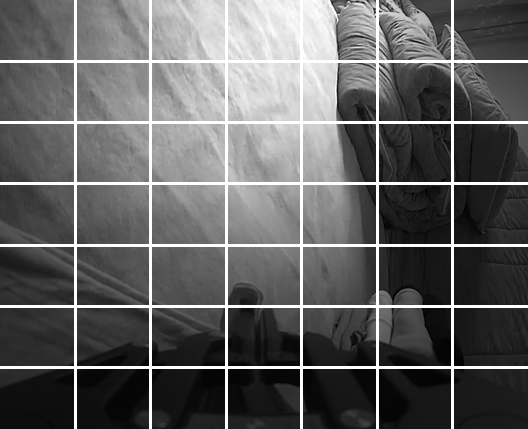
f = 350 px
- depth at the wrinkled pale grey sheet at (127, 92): 16 cm
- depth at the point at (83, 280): 12 cm
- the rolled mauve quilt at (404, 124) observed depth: 74 cm
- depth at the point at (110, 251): 14 cm
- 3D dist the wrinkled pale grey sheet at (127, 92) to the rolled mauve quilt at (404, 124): 71 cm
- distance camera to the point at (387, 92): 71 cm
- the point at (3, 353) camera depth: 8 cm
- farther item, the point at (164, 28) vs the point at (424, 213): the point at (424, 213)
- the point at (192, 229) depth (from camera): 20 cm
